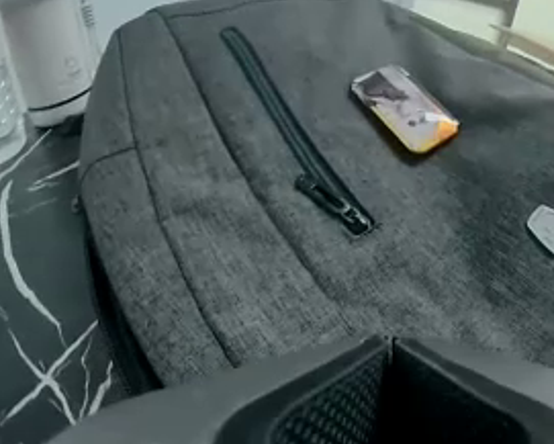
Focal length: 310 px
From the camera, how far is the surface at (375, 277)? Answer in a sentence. Measured from the camera, the surface at (375, 277) is 12.2cm away.
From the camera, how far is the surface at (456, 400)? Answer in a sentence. Measured from the camera, the surface at (456, 400) is 6.2cm away.
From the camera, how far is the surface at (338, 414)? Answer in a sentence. Measured from the camera, the surface at (338, 414) is 7.5cm away.
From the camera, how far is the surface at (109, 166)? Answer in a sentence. Measured from the camera, the surface at (109, 166) is 13.8cm away.
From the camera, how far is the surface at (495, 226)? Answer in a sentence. Measured from the camera, the surface at (495, 226) is 11.9cm away.
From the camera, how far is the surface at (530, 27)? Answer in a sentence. Measured from the camera, the surface at (530, 27) is 169.3cm away.
